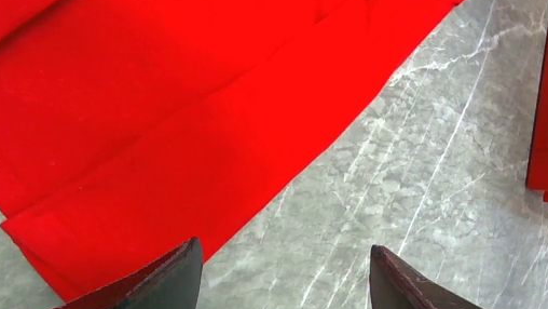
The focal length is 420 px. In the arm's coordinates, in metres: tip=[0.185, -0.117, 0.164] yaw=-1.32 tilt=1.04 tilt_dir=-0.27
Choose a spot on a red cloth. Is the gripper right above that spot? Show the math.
Red cloth: pixel (150, 85)
Where the gripper would land: (140, 222)
Offset right in the picture: about 0.007 m
Offset up in the picture: about 0.086 m
Picture right, in the arm's axes = (cos(yaw), sin(yaw)) = (cos(-1.32), sin(-1.32)) = (0.248, -0.969)
Picture up, in the arm's axes = (-sin(yaw), cos(yaw)) = (0.969, 0.248)
Move = offset right * picture right + offset up * picture up = 0.007 * (0.248, -0.969) + 0.086 * (0.969, 0.248) = (0.085, 0.015) m
Goal = tip + move = (0.185, -0.117) + (0.085, 0.015) = (0.270, -0.102) m
Length of the move = sqrt(0.085^2 + 0.015^2) = 0.086 m
Lined up (within 0.02 m)? 0.086 >= 0.02, so no
